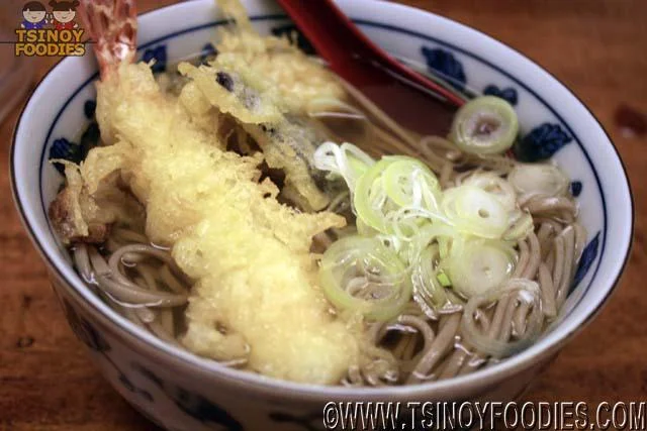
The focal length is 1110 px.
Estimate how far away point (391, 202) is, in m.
0.325
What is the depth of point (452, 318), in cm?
31.5
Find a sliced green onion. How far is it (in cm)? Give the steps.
Location: (365, 278)
Opposite edges: (324, 253), (405, 303)
Apparent size = √((405 - 324)² + (303 - 253)²) = 95 px
True size ≈ 2.7 cm
Depth = focal length · true size / apparent size = 1110 · 2.7 / 95 = 31.5 cm
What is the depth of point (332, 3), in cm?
37.8
